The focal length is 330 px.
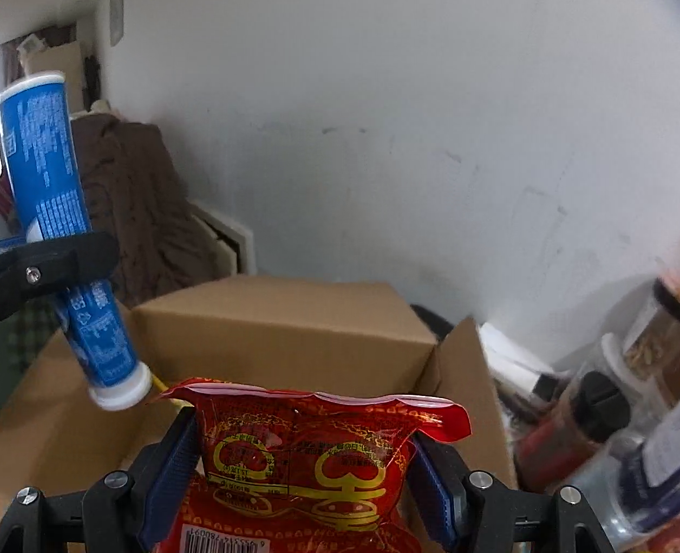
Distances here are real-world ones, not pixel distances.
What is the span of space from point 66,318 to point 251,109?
0.62m

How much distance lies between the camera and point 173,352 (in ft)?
0.81

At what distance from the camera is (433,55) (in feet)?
1.03

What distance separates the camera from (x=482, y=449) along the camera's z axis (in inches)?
5.37

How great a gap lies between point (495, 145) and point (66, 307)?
1.243 ft

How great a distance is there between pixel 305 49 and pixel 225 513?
56.8cm

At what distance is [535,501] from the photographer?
62 millimetres

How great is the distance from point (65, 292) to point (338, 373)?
19.7 centimetres

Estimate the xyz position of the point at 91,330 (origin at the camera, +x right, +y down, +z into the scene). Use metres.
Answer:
(-0.097, 0.018, 0.103)

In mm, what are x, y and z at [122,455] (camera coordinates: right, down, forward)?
(-172, 139, 195)

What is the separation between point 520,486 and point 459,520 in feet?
0.82

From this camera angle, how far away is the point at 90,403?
0.17 m

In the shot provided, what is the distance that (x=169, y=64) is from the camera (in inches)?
31.64

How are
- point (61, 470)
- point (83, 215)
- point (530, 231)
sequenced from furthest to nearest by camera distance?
1. point (530, 231)
2. point (61, 470)
3. point (83, 215)

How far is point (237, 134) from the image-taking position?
660mm

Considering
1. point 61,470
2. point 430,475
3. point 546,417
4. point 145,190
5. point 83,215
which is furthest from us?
point 145,190

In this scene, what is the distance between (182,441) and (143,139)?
28.75 inches

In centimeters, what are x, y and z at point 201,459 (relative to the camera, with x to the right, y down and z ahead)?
(-4.1, 5.5, 8.3)

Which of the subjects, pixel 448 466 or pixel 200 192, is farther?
pixel 200 192

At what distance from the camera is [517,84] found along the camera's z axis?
26.4 centimetres

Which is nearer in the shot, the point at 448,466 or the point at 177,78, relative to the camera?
the point at 448,466

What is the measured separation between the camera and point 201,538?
0.246 feet

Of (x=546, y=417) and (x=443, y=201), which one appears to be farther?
(x=443, y=201)
